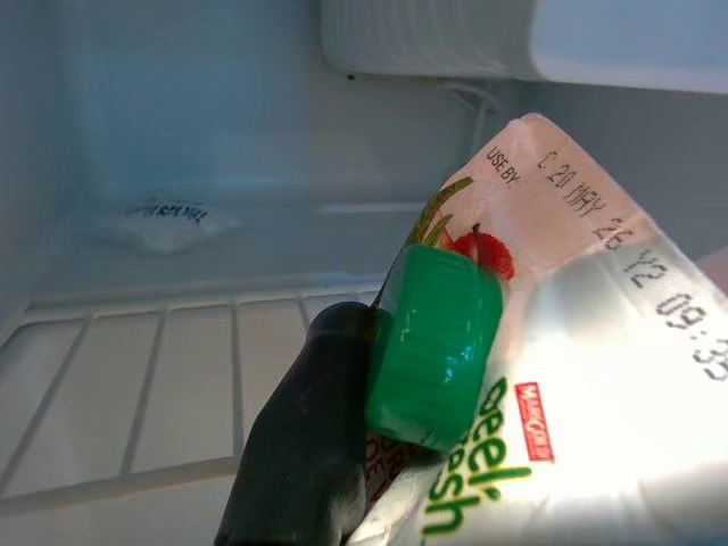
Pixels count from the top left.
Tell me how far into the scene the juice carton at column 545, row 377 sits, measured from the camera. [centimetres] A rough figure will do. The camera sees the juice carton at column 545, row 377 at a depth of 6 centimetres.
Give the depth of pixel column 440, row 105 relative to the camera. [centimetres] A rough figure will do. The picture puts pixel column 440, row 105 at a depth of 33 centimetres.
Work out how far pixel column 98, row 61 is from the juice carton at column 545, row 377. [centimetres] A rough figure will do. As the crow flies, pixel column 98, row 61 to the juice carton at column 545, row 377 is 31 centimetres.
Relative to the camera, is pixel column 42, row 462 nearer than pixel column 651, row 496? Nope
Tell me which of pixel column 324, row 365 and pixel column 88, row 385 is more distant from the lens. When pixel column 324, row 365 and pixel column 88, row 385 are compared by camera distance, the farther is pixel column 88, row 385.
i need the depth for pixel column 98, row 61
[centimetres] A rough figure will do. As far as I can tell, pixel column 98, row 61 is 27 centimetres from the camera.
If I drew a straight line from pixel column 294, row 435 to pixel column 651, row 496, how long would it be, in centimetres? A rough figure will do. The direct distance between pixel column 294, row 435 and pixel column 651, row 496 works out to 5 centimetres.
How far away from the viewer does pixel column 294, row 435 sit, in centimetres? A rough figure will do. The depth at pixel column 294, row 435 is 6 centimetres.
